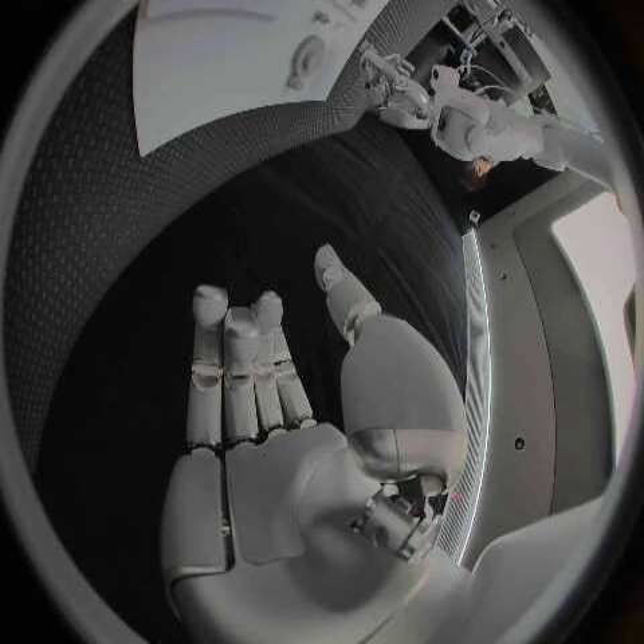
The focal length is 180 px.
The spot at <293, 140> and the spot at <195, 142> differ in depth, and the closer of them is the spot at <195, 142>.
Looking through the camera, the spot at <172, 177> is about sixteen centimetres away.
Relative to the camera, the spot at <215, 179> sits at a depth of twenty-four centimetres.
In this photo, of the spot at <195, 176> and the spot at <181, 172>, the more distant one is the spot at <195, 176>.
